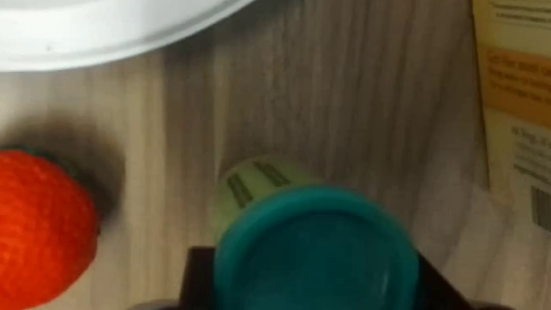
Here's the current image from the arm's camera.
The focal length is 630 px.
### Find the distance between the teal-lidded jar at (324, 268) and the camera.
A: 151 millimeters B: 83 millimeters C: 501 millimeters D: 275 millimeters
A

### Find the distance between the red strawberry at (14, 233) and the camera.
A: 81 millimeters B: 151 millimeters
B

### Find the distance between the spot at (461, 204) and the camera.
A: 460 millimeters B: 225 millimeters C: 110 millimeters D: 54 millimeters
B

